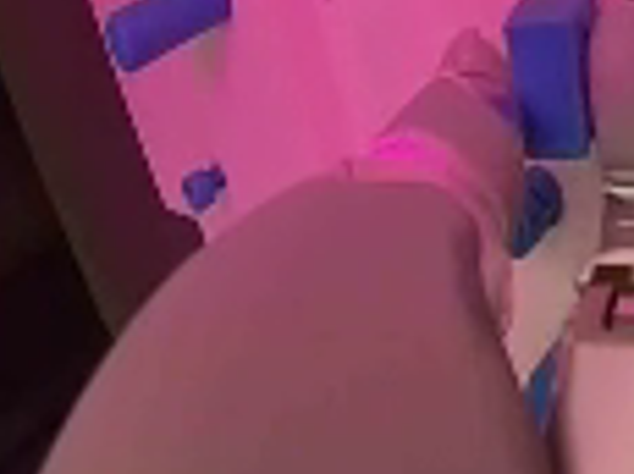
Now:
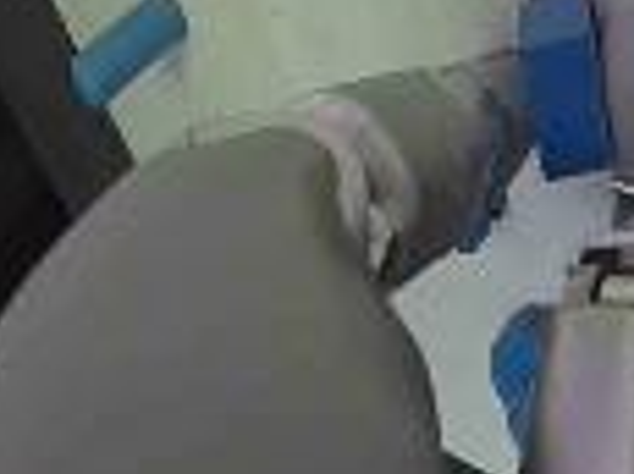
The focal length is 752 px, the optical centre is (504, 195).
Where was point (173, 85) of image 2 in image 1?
[207, 72]
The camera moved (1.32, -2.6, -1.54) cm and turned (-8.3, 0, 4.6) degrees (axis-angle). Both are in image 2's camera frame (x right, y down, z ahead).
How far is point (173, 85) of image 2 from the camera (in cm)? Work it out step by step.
Match in image 1: (207, 72)
Lens distortion: too large to triangulate
Depth ≈ 25.1 cm
